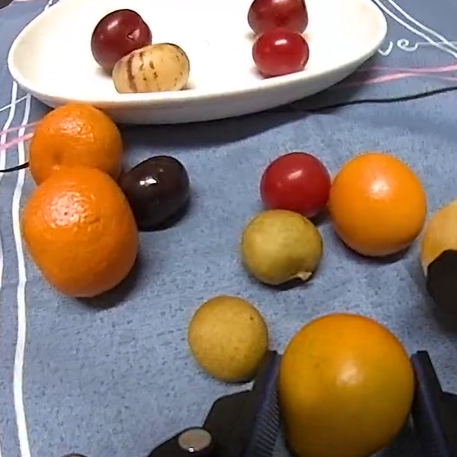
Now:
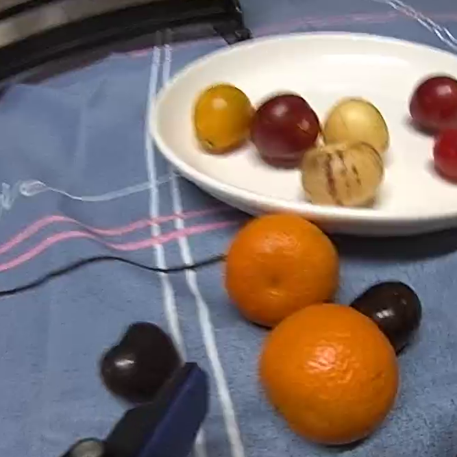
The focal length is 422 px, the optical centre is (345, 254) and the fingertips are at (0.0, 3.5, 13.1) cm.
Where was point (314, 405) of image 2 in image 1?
[45, 248]
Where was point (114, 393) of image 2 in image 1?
out of view
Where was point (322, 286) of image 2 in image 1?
[95, 160]
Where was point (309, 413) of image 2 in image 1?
[44, 257]
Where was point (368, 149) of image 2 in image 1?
[170, 47]
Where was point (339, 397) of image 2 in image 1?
[61, 239]
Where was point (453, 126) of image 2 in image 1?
[281, 30]
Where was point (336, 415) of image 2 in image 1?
[62, 258]
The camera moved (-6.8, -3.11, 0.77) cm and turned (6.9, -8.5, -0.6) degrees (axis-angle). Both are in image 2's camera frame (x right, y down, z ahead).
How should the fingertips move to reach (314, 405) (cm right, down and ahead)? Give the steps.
In image 1: (45, 248)
Lens distortion: too large to triangulate
Depth ≈ 11.2 cm
Right of the camera ≈ -0.9 cm
Down from the camera ≈ 4.2 cm
Offset = (right, down, depth) - fingertips = (-0.9, 4.2, 11.2) - (0.0, 3.5, 13.1) = (-0.9, 0.7, -1.9) cm
Between the fingers? yes
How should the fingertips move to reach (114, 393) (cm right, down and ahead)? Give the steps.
In image 1: out of view, so can't triangulate
Depth ≈ 12.7 cm
Right of the camera ≈ -8.2 cm
Down from the camera ≈ 4.9 cm
Offset = (right, down, depth) - fingertips = (-8.2, 4.9, 12.7) - (0.0, 3.5, 13.1) = (-8.2, 1.4, -0.4) cm
Between the fingers? no
